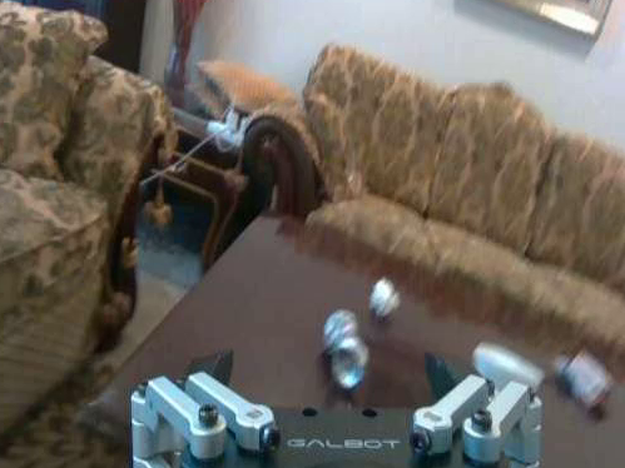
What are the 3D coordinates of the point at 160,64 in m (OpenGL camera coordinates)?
(-0.970, 0.816, -2.571)

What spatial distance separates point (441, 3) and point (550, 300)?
1365 millimetres

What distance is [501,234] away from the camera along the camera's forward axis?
204.4cm

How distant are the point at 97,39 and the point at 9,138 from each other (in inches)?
12.31

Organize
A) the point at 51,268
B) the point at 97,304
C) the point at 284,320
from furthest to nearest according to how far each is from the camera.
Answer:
the point at 97,304
the point at 51,268
the point at 284,320

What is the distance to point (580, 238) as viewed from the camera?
6.520 feet

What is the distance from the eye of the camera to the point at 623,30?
6.941 feet

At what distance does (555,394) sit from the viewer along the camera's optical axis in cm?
79.2

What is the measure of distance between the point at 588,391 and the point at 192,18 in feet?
7.493

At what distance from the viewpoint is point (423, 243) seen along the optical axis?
164.7 cm

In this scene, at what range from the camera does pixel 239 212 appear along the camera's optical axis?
176.8cm

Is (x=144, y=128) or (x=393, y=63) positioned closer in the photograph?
(x=144, y=128)

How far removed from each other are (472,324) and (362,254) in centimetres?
32.6

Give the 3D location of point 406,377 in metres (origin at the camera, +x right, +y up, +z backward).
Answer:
(0.157, -0.179, -0.681)

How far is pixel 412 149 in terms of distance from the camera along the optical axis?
2083 mm

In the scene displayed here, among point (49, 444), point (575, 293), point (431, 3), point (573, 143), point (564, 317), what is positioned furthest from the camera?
point (431, 3)

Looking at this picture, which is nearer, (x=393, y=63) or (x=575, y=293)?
(x=575, y=293)

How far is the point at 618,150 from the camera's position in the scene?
200.5 centimetres

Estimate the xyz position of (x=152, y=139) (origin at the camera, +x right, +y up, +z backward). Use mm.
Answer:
(-472, 210, -1187)

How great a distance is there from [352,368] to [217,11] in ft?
7.409

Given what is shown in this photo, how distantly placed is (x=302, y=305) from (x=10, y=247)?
581 millimetres

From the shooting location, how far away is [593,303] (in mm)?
1706

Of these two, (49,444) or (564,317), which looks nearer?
(49,444)
